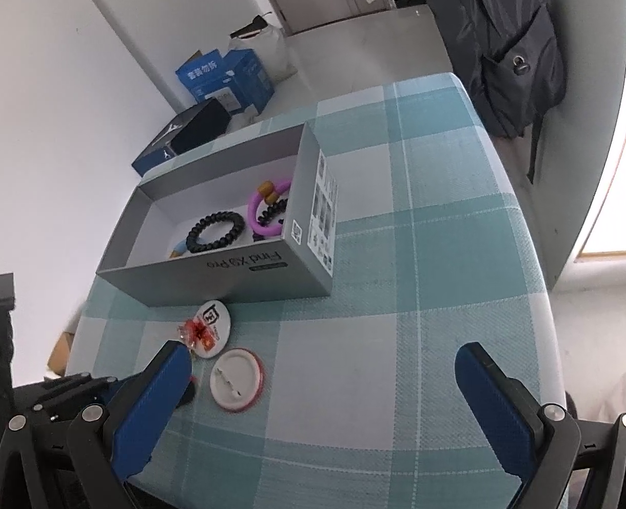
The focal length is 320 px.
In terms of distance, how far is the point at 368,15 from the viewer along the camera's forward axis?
70.33 inches

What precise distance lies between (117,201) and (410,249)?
45.29 inches

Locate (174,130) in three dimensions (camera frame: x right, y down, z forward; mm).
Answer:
(-524, -463, 1041)

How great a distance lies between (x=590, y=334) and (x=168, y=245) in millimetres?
703

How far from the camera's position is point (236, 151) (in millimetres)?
225

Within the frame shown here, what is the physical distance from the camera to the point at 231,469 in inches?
6.10

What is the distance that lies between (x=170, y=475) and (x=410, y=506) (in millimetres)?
160

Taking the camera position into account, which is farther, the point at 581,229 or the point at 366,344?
the point at 581,229

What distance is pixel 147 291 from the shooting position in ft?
0.74

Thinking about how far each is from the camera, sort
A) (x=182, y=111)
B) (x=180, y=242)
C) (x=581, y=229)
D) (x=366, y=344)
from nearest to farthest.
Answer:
1. (x=366, y=344)
2. (x=180, y=242)
3. (x=581, y=229)
4. (x=182, y=111)

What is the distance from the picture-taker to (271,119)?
0.35 meters

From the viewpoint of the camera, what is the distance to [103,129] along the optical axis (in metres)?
0.92

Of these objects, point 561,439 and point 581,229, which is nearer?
point 561,439

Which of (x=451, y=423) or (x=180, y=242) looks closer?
(x=451, y=423)

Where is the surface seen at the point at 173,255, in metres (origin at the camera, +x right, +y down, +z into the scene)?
(-0.128, 0.001, 0.270)

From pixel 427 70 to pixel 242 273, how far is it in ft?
4.21

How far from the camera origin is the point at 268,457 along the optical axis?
0.500ft

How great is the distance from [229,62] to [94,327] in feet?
4.24

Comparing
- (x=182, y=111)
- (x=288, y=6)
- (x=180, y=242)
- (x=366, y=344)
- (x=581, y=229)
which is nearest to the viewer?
(x=366, y=344)

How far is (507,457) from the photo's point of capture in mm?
60

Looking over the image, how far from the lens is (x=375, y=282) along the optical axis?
0.610ft

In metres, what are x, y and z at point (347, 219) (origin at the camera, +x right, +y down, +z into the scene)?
(0.024, -0.024, 0.221)

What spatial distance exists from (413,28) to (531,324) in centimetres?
187.4
